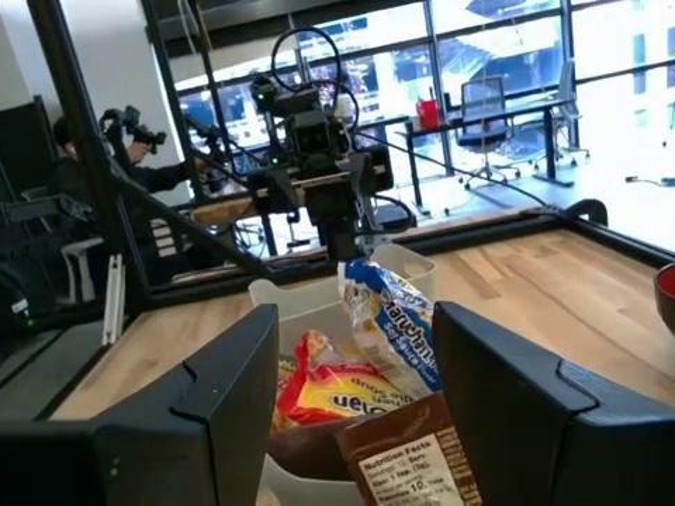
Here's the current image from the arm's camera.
(1) Could you check which is nearer to the camera, the surface at 461,159 or the surface at 231,368?
(A) the surface at 231,368
(B) the surface at 461,159
Solution: A
(2) Could you check which is nearer to the camera, the surface at 416,388 or the surface at 601,42?
(A) the surface at 416,388
(B) the surface at 601,42
Solution: A
(3) Could you check which is nearer to the camera, the surface at 532,281 or the surface at 314,269?
(A) the surface at 532,281
(B) the surface at 314,269
Solution: A
(4) Estimate the distance between the camera and the surface at 502,322.
(A) 510 mm
(B) 275 mm
(C) 948 mm
Solution: A
(5) What's the as-the-crow-flies distance from the surface at 532,281 to the surface at 502,322?
(A) 728 mm
(B) 114 mm
(C) 212 mm
(D) 393 mm
Solution: B
